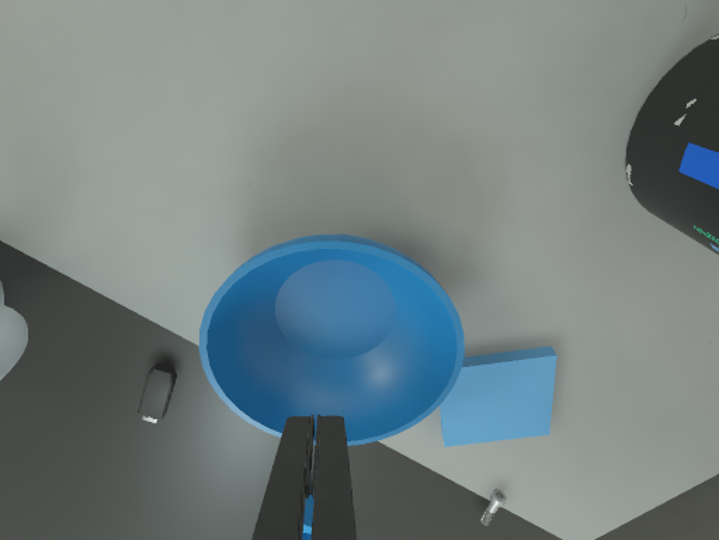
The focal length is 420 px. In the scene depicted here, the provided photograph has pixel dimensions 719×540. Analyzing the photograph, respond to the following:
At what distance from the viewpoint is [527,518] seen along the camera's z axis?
294 millimetres

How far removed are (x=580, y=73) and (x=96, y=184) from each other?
19.2 centimetres

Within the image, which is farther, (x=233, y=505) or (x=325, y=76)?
(x=233, y=505)

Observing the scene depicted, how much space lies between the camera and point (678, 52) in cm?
15.1

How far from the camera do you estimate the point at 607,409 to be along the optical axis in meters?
0.24

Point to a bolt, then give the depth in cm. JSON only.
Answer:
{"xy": [495, 502], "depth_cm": 27.1}

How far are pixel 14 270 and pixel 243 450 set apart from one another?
153mm

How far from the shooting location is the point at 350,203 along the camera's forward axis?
0.18 meters

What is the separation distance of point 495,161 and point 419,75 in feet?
0.15

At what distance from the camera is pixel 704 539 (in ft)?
1.03

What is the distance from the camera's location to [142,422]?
0.795 ft

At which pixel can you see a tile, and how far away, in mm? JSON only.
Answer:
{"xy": [500, 397], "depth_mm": 226}

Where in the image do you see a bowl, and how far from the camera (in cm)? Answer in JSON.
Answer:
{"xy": [332, 338], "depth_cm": 20.8}

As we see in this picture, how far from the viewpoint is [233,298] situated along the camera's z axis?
6.93 inches

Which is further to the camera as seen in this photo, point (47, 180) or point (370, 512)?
point (370, 512)

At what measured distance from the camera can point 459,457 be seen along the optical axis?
261mm

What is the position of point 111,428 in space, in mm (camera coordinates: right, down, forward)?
(-143, 91, 244)

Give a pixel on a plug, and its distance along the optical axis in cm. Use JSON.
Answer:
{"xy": [157, 393], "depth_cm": 22.0}

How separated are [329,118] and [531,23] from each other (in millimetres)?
78

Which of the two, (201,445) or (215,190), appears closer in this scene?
(215,190)

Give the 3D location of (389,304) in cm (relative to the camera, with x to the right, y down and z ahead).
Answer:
(1.4, 1.6, 19.9)
